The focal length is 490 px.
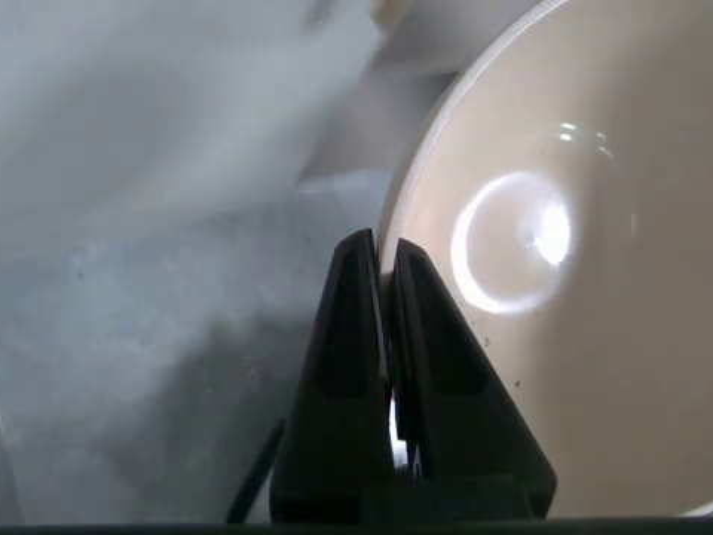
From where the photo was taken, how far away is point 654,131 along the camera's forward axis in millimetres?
153

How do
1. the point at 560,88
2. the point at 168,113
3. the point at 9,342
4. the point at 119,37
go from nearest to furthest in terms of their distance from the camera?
the point at 560,88, the point at 119,37, the point at 168,113, the point at 9,342

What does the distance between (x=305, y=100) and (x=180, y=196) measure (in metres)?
0.22

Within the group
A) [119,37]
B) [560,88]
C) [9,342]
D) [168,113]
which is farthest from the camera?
[9,342]

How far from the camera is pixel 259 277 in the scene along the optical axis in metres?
0.74

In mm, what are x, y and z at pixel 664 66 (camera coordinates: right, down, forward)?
(87, -57, 138)

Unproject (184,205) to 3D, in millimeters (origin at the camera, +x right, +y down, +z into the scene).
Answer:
(-202, -72, 566)

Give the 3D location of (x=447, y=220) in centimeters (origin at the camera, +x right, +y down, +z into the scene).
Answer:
(2.9, -1.5, 15.5)

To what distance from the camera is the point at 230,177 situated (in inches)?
20.34

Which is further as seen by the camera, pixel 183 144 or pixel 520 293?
pixel 183 144

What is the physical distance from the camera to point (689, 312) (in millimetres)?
160

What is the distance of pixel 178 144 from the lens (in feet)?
1.25

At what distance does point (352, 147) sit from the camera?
2.201ft

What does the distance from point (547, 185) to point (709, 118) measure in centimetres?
4.8

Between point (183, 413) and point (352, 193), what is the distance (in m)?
0.43

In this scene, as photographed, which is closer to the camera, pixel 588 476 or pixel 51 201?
pixel 588 476

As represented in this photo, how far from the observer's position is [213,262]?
0.72m

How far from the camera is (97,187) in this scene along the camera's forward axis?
0.41 m

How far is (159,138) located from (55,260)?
405mm

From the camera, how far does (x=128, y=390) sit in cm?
66.4

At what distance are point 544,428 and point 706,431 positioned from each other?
0.152 feet

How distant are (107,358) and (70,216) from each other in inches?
10.69

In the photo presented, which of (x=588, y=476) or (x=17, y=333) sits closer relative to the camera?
(x=588, y=476)
